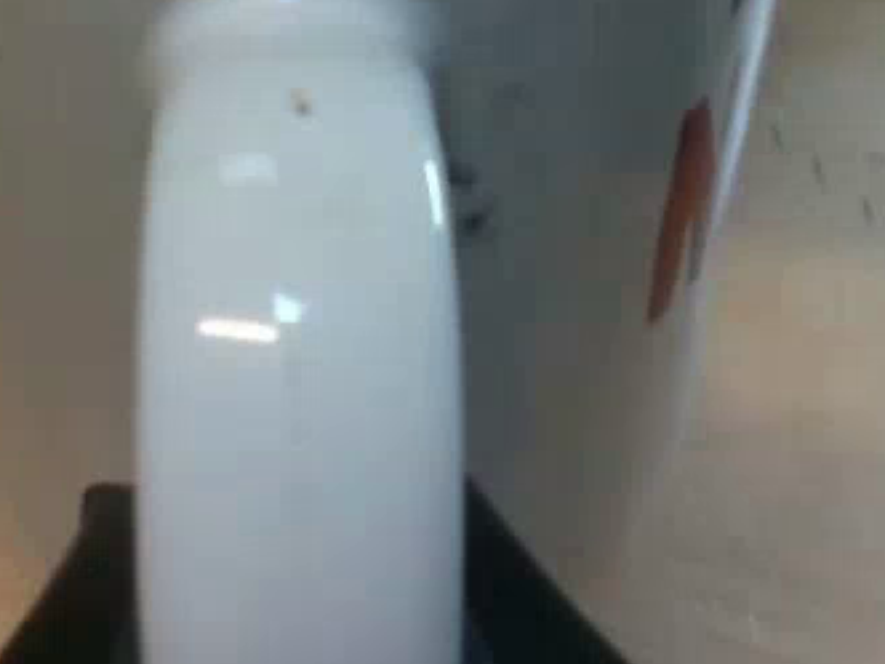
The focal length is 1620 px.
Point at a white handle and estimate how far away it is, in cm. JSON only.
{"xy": [299, 414], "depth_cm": 8.0}
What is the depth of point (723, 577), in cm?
32.6
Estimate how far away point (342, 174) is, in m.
0.089
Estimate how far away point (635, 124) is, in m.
0.127
